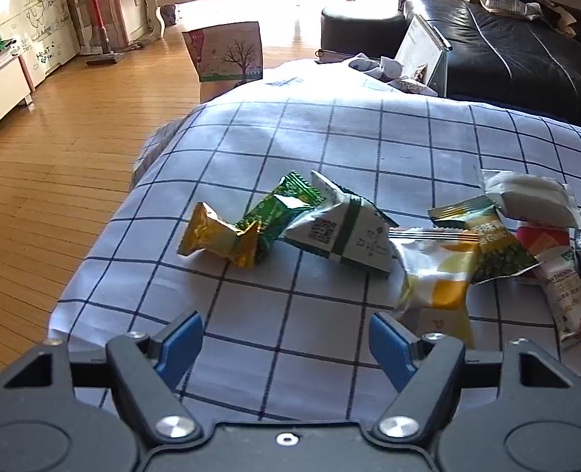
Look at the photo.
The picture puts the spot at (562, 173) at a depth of 26.3 cm.
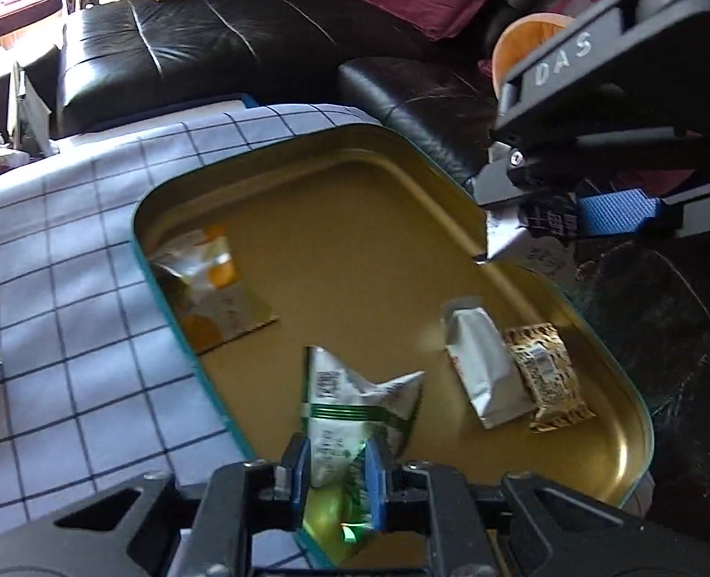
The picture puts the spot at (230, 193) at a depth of 30.4 cm.
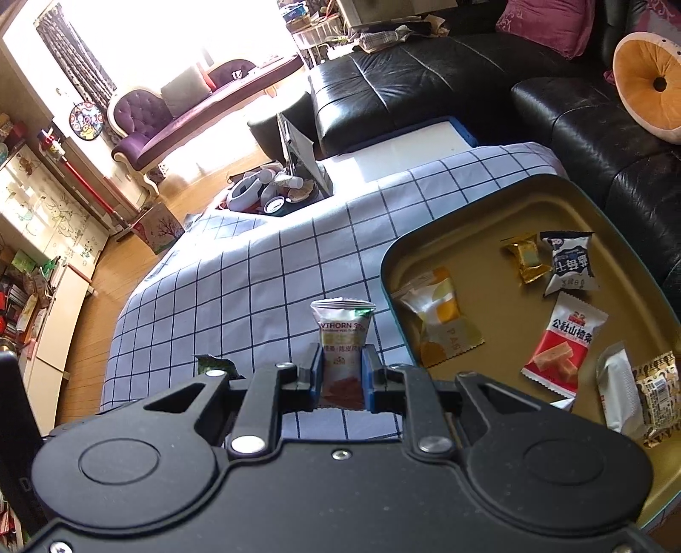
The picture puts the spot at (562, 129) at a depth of 69.3 cm.
